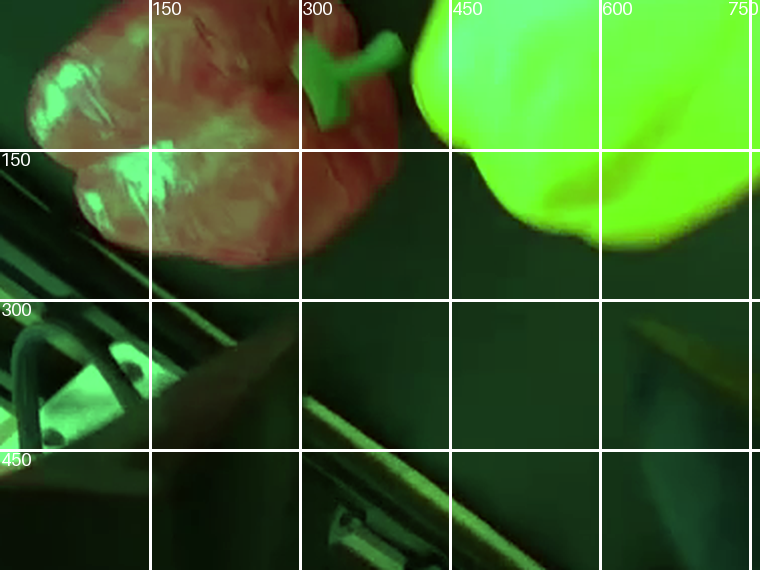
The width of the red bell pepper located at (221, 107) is 7.7 cm.
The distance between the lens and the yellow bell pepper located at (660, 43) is 10.6 cm.
